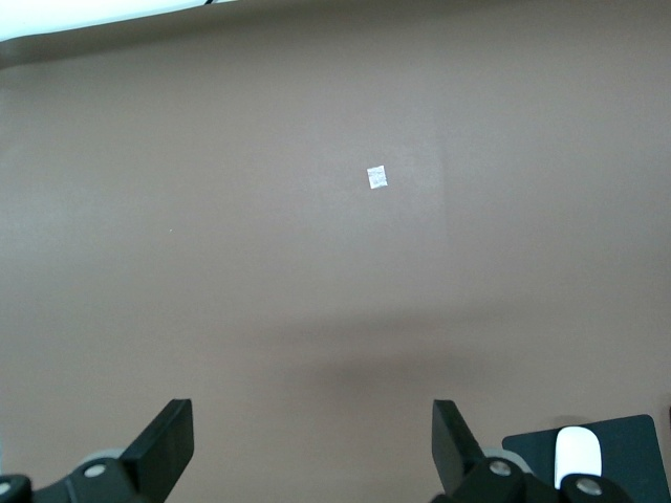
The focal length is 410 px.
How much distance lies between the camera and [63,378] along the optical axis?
66.6cm

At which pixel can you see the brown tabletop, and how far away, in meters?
(316, 209), 0.596 meters

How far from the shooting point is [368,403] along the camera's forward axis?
1.990 feet

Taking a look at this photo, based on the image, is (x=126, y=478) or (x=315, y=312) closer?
(x=126, y=478)

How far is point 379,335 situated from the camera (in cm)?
59.7

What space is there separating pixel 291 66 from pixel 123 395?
57.9cm

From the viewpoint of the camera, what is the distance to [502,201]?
0.563 metres

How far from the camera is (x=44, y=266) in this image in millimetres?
656

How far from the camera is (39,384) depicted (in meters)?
0.673

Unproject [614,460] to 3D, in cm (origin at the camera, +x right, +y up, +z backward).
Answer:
(38.7, -28.7, -56.4)

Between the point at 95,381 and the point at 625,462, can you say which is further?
the point at 95,381

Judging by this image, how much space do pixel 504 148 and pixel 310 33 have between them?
0.318 m

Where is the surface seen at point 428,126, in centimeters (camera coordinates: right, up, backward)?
(12.5, 18.2, -56.7)

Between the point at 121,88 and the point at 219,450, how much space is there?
1.914ft

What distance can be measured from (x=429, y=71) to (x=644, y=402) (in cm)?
54.8

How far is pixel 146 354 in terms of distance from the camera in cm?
64.5

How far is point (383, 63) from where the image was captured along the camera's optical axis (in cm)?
56.7

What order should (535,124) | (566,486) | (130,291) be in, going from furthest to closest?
(130,291) → (535,124) → (566,486)
